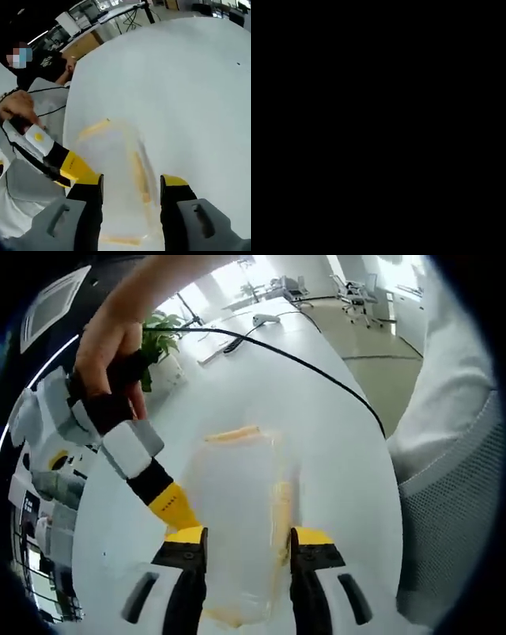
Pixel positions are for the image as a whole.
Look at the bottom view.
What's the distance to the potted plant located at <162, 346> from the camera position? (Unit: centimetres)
around 42.2 cm
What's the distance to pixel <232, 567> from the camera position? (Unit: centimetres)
around 16.7 cm
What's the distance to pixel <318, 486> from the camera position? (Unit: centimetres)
around 18.2 cm
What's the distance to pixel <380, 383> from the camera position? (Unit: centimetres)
around 113.1 cm
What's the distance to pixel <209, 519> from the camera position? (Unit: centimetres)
around 21.3 cm
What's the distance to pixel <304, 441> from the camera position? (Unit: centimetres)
around 22.1 cm
